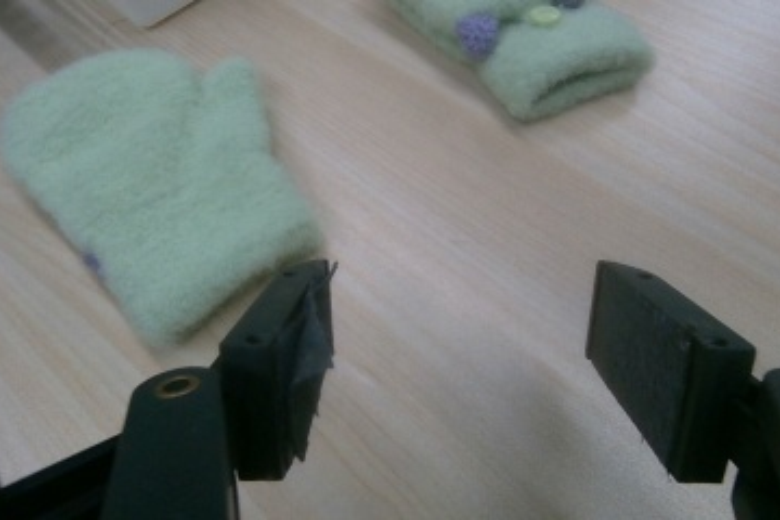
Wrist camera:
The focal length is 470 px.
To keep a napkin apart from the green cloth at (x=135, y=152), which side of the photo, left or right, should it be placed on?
right
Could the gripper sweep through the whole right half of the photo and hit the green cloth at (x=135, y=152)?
no
